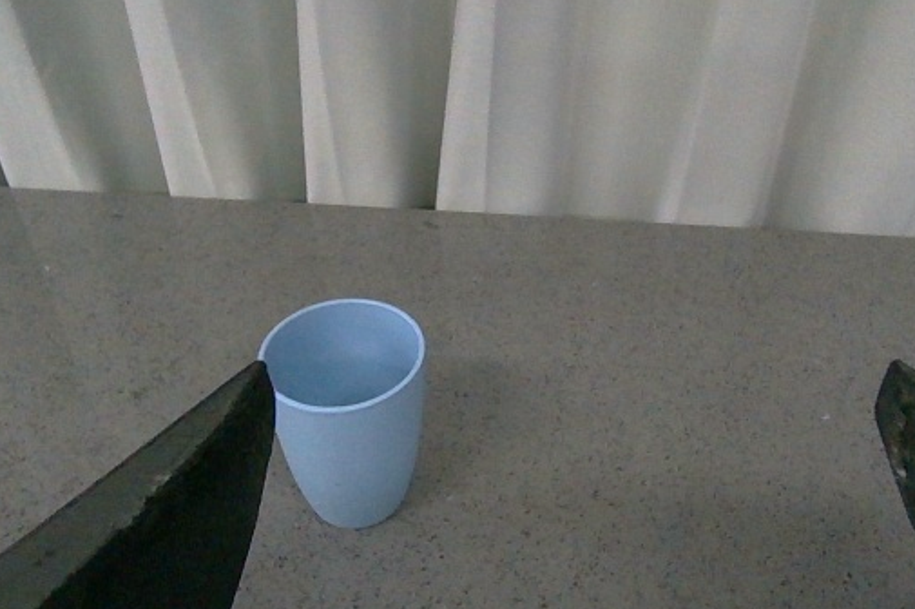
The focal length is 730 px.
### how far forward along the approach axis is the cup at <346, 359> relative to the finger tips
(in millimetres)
229 mm

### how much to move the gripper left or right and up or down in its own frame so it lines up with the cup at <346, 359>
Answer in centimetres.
left: 9.2 cm / down: 18.5 cm

